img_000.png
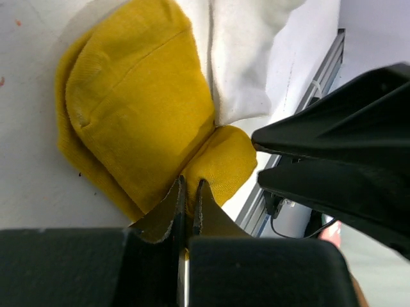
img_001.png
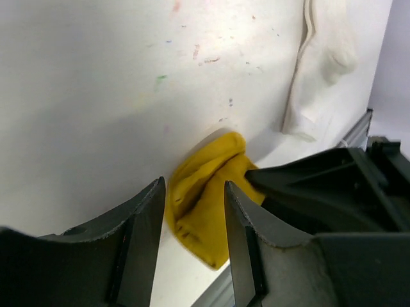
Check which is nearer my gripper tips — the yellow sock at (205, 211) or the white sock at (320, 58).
yellow sock
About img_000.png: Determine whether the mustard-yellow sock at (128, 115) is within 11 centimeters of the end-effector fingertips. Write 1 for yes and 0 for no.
1
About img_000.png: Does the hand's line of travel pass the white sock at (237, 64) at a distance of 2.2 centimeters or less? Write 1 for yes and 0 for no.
0
